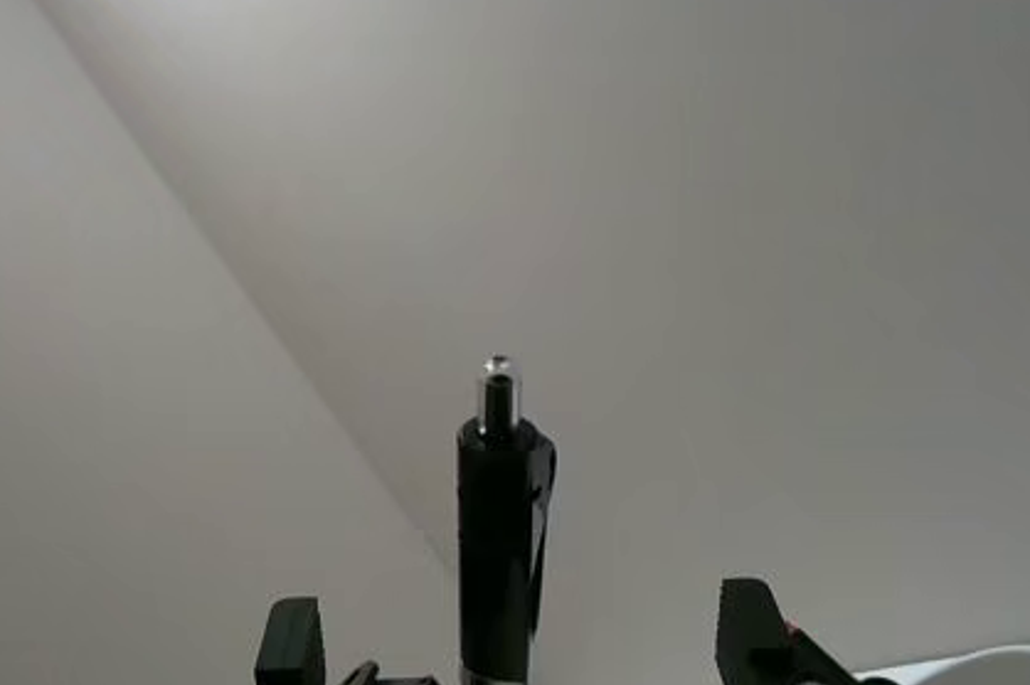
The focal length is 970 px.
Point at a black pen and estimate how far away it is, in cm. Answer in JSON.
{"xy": [506, 457], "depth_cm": 13.1}
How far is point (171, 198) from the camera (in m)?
0.985
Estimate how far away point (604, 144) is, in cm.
55.3
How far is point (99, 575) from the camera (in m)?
0.837
